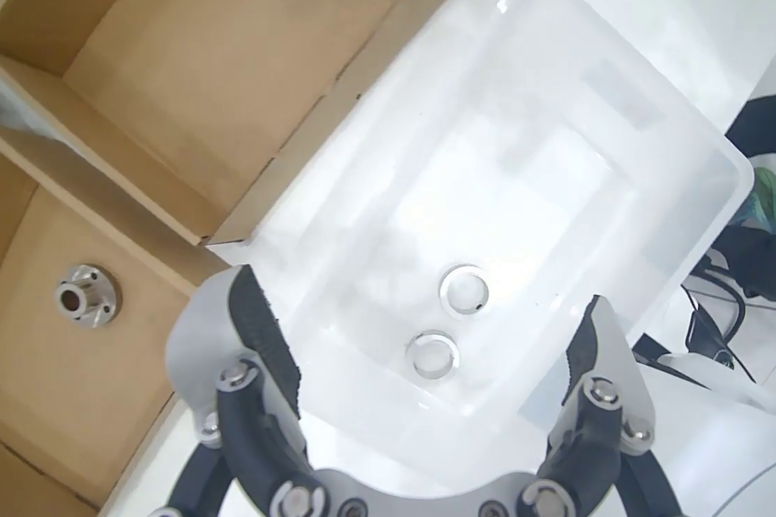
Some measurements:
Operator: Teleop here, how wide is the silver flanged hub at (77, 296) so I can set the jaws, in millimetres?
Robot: about 54 millimetres
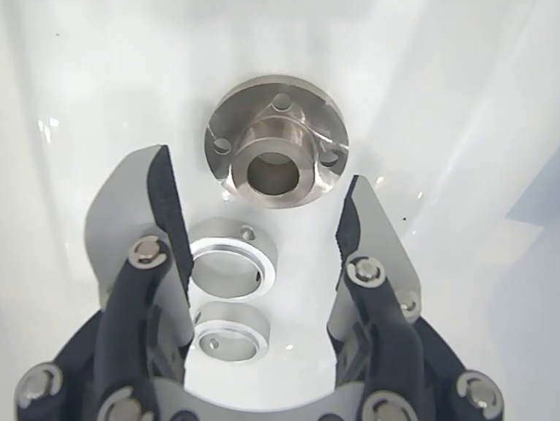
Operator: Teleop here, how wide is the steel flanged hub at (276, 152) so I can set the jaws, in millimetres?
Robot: about 51 millimetres
